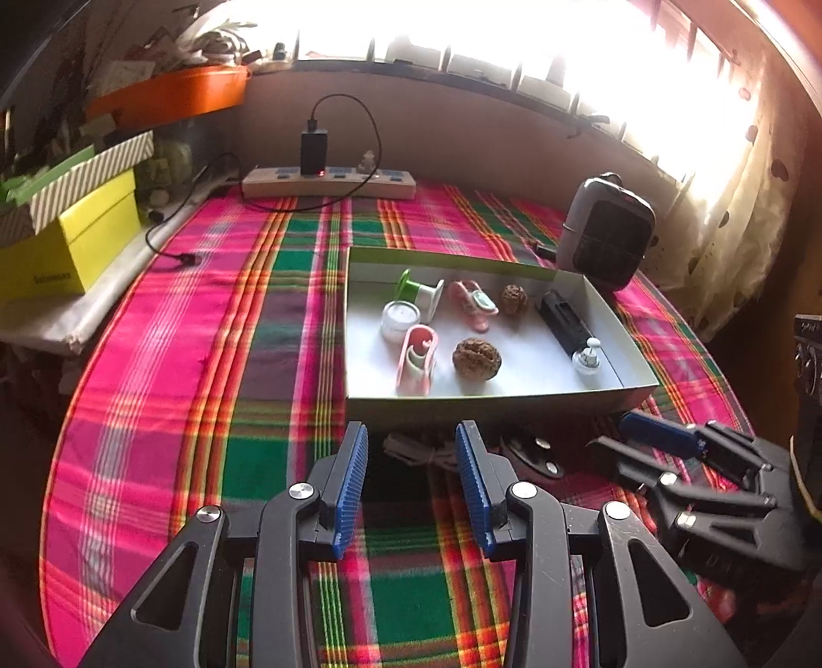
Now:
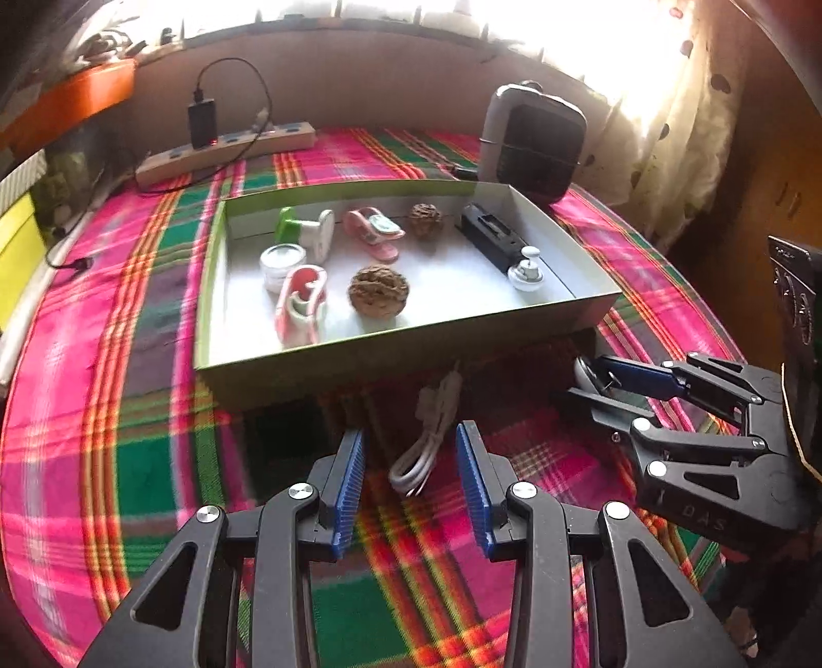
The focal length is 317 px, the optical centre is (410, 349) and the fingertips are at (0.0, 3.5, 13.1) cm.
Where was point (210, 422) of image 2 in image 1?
[328, 436]
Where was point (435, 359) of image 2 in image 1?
[513, 425]
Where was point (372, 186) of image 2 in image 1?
[474, 262]
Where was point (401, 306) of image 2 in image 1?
[493, 375]
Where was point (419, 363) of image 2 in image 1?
[502, 423]
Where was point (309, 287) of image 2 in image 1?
[425, 345]
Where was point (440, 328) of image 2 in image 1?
[520, 400]
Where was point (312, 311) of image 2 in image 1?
[427, 366]
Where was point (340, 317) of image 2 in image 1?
[443, 373]
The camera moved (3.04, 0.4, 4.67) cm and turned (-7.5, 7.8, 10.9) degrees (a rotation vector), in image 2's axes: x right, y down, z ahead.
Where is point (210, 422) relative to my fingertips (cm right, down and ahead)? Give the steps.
Same point in image 1: (328, 436)
Lens distortion: too large to triangulate
Depth by eye ≈ 12.1 cm
Right of the camera ≈ -9.1 cm
Down from the camera ≈ 3.3 cm
From the fingertips = (right, down, depth) − fingertips = (-9.1, 3.3, 12.1) − (0.0, 3.5, 13.1) = (-9.1, -0.2, -1.0) cm
Would the fingertips close on that exact spot? no
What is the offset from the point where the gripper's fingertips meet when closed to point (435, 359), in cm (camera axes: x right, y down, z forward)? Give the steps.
Same point in image 1: (513, 425)
Lens distortion: too large to triangulate
Depth by eye ≈ 14.8 cm
Right of the camera = (x − centre x) × depth / focal length = (435 − 410) × 14.8 / 317 = 1.2 cm
Down from the camera = (y − centre y) × depth / focal length = (359 − 349) × 14.8 / 317 = 0.5 cm
From the fingertips = (right, down, depth) − fingertips = (1.2, 0.5, 14.8) − (0.0, 3.5, 13.1) = (1.2, -3.0, 1.7) cm
Would the fingertips close on that exact spot? no
